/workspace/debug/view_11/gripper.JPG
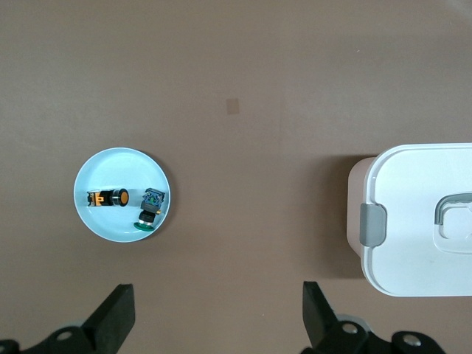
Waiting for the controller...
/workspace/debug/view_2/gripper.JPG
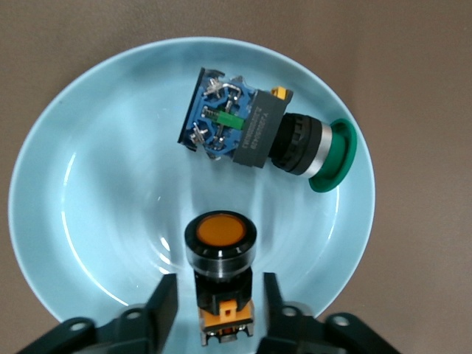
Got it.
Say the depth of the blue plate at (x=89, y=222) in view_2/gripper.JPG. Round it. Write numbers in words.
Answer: fifteen centimetres
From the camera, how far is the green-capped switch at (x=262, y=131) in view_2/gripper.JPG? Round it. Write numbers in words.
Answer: twelve centimetres
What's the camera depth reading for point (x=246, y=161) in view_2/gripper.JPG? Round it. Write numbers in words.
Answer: thirteen centimetres
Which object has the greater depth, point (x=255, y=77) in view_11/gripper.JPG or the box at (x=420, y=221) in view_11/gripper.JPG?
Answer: point (x=255, y=77) in view_11/gripper.JPG
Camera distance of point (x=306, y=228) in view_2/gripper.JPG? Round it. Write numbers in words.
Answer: eighteen centimetres
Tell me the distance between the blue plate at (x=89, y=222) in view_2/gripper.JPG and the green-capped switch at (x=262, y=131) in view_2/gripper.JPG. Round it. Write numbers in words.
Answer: eleven centimetres
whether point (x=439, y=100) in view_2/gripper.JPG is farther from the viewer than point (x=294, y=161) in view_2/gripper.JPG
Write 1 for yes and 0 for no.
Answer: 1
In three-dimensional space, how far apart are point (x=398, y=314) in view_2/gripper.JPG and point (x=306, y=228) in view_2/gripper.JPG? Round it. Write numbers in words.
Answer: twelve centimetres
